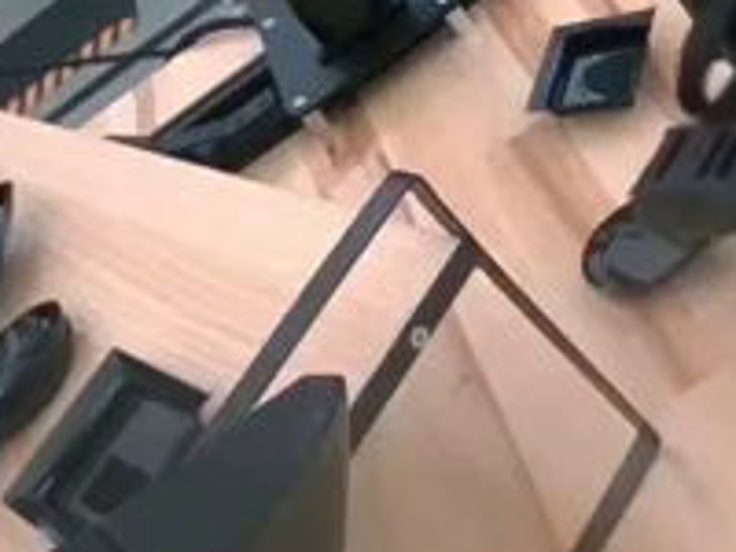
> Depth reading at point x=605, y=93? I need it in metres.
0.593 meters
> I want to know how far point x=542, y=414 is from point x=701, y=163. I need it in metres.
0.157 meters
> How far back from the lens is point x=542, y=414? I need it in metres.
0.509 meters
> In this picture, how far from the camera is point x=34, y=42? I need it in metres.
3.075 meters
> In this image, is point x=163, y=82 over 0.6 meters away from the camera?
Yes
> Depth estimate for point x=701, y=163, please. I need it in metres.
0.391 meters
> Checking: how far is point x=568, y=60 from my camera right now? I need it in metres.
0.622 meters
